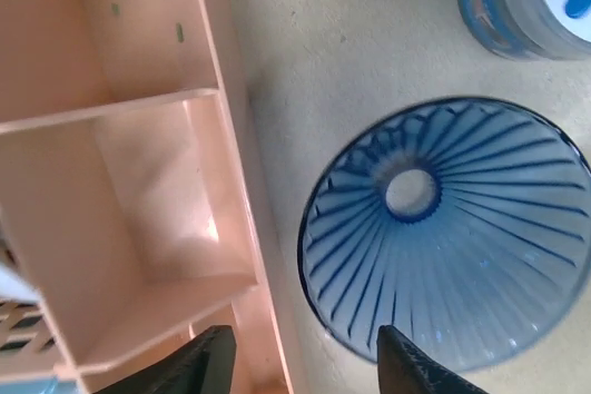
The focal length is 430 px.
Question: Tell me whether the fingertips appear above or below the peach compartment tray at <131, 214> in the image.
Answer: The fingertips appear below the peach compartment tray at <131, 214> in the image.

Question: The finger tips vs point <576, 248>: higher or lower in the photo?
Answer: In the photo, the finger tips appear lower than point <576, 248>.

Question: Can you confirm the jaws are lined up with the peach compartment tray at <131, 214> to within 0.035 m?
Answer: No.

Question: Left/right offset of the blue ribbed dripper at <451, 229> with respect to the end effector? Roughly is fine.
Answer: Probably 0.07 m right.

